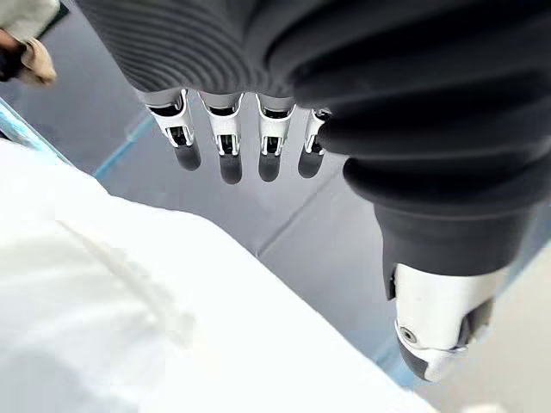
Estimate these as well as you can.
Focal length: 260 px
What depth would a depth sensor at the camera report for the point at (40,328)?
The point at (40,328) lies at roughly 103 mm from the camera.
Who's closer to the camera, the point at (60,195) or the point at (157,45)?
Of the point at (60,195) and the point at (157,45), nearest the camera position is the point at (157,45).
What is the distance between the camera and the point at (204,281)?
The point at (204,281) lies at roughly 157 mm from the camera.
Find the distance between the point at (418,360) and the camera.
The estimated depth of the point at (418,360) from the camera is 91 mm.
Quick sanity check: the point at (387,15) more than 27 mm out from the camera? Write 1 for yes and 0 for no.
1
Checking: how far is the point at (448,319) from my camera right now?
The range from the camera to the point at (448,319) is 72 mm.
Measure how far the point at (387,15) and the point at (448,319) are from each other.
The point at (387,15) and the point at (448,319) are 74 mm apart.
